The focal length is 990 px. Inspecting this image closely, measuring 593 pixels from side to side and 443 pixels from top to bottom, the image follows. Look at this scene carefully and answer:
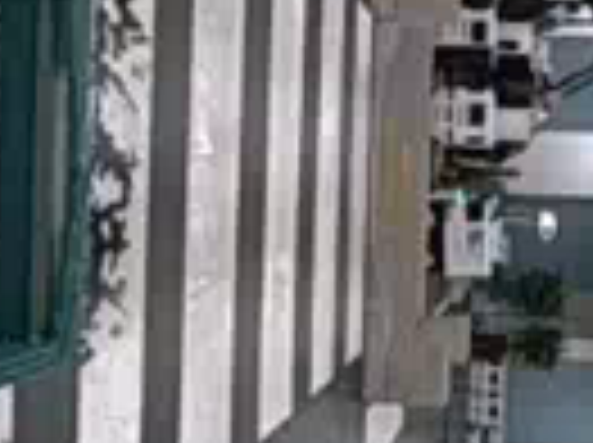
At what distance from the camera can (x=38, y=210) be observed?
0.458 m

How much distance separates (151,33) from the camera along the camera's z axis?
2.834 m

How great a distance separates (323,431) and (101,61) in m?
3.325

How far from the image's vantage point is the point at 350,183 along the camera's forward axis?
584.6 centimetres

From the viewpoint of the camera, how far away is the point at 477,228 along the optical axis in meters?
9.059

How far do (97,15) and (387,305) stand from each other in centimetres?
456.7

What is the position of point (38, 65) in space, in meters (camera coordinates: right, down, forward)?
(-0.119, -0.073, 0.454)

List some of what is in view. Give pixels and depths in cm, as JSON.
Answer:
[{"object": "crate", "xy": [70, 133], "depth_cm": 47.3}]

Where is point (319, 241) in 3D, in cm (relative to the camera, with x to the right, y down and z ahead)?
(11.9, 10.2, 509.3)

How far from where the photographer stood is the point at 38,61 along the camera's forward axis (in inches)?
17.89

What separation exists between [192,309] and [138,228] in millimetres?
558

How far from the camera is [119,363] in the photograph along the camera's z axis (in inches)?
107.76

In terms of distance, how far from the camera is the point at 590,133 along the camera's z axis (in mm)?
13229

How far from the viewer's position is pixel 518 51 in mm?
9545

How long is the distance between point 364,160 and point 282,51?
6.975 ft
